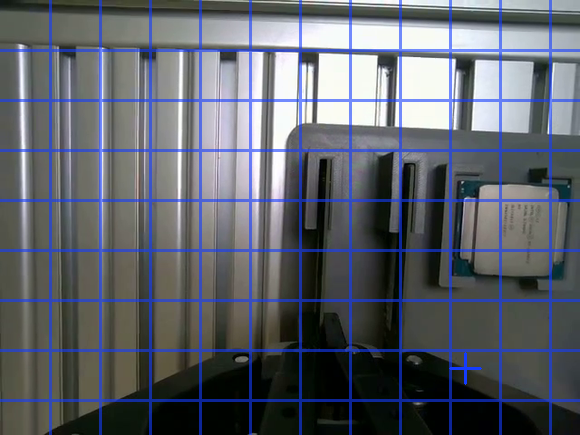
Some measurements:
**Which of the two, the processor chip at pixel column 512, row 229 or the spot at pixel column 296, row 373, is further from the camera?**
The processor chip at pixel column 512, row 229, it's more distant.

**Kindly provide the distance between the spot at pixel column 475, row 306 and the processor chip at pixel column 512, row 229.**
About 4.3 cm apart.

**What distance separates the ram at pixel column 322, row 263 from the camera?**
It's about 16.1 cm away.

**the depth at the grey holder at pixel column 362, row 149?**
Maybe 17.3 cm.

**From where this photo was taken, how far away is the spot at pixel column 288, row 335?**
I'd estimate 18.1 cm.

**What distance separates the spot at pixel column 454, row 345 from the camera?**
That's 17.7 cm.

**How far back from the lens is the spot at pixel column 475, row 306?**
Looks like 17.7 cm.

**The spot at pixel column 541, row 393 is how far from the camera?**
Its depth is about 18.0 cm.

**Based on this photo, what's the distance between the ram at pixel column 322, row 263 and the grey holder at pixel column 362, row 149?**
Just about 5.9 cm.

